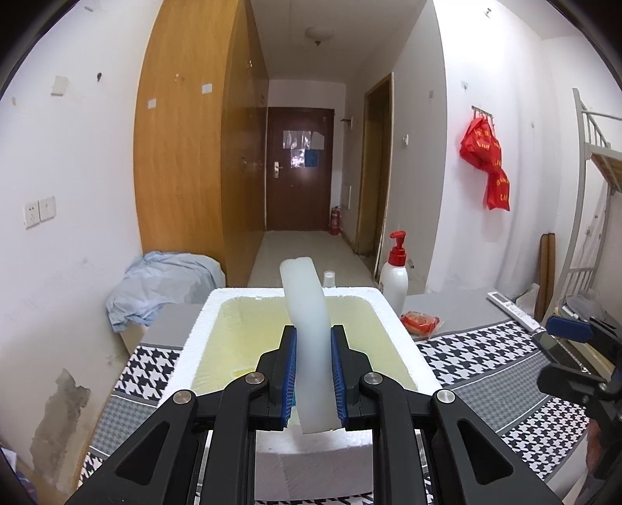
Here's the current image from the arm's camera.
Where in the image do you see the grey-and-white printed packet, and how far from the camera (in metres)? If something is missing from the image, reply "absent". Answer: absent
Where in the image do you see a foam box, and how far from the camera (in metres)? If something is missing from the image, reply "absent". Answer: (400, 342), 0.18 m
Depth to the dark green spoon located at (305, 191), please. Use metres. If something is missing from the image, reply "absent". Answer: absent
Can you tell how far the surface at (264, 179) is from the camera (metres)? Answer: ~3.55 m
